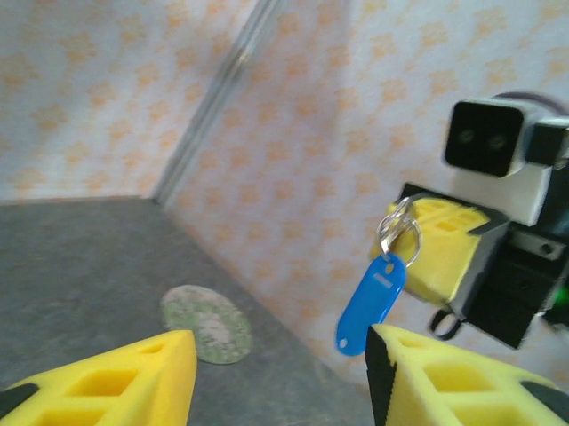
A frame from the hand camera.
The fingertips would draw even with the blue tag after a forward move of 5 cm.
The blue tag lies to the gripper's right.
